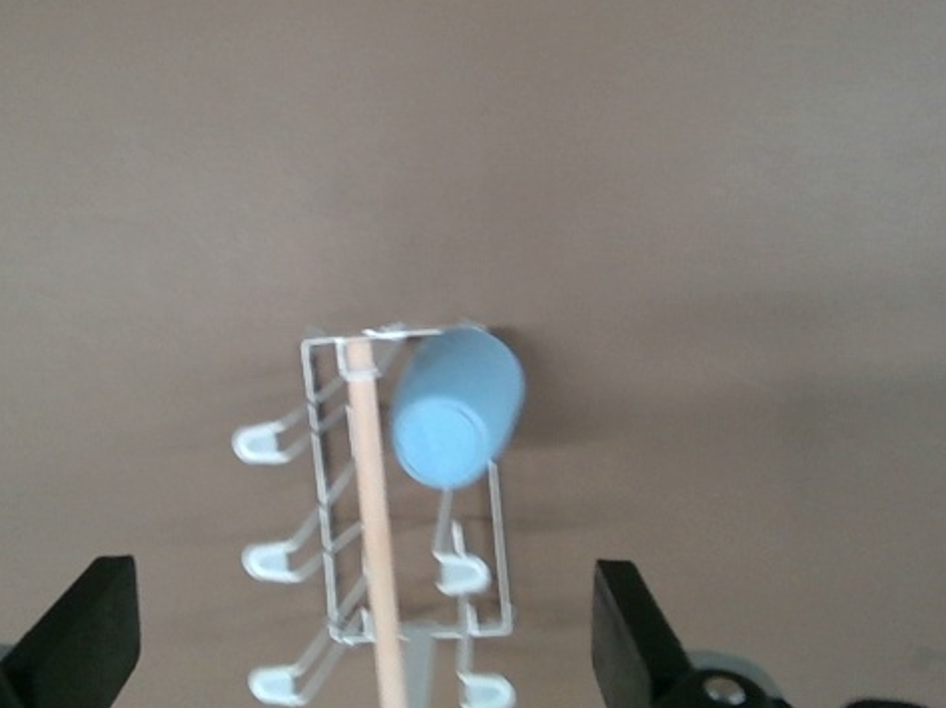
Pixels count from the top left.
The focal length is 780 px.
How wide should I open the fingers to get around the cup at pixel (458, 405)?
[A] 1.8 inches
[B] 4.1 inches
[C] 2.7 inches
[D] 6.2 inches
[C] 2.7 inches

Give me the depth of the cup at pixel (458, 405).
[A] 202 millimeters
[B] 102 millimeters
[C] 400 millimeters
[C] 400 millimeters

